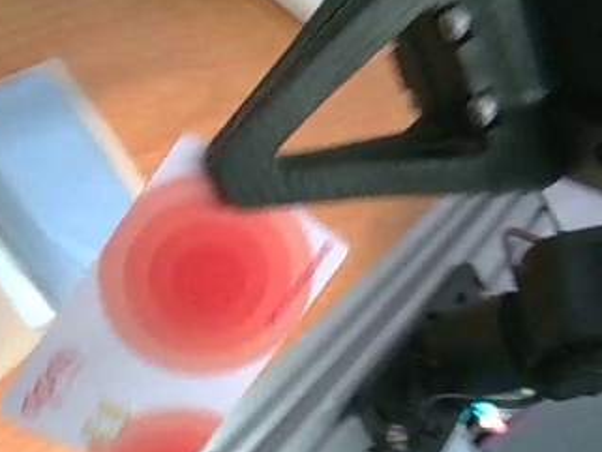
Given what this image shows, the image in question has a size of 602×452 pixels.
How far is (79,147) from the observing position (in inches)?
13.45

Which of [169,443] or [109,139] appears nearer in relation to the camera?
[169,443]

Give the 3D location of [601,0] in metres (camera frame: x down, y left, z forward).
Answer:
(-0.043, -0.058, 0.147)

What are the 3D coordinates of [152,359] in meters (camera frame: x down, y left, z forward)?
(0.034, 0.038, 0.183)

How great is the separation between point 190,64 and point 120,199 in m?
0.117

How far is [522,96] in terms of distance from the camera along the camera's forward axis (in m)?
0.167

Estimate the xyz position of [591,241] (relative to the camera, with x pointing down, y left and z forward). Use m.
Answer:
(0.009, -0.160, 0.412)

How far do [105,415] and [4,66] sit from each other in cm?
21.0

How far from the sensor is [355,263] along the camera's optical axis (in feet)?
1.577

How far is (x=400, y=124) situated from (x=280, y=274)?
1.393 ft

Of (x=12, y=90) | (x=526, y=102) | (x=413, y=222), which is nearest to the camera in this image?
(x=526, y=102)

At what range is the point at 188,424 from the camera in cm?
18.9

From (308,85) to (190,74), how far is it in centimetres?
27.6

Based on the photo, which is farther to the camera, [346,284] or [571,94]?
[346,284]

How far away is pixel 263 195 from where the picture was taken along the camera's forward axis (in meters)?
0.172

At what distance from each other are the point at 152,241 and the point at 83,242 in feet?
0.522

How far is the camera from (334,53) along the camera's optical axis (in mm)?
162

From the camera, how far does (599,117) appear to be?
6.23 inches

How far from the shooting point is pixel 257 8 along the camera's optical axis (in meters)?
0.502

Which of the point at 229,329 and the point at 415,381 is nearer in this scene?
the point at 229,329

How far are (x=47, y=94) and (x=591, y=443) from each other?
0.539 metres

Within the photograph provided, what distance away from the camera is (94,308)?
0.177 meters

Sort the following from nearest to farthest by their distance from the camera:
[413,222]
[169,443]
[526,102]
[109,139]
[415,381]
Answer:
[526,102] < [169,443] < [109,139] < [415,381] < [413,222]
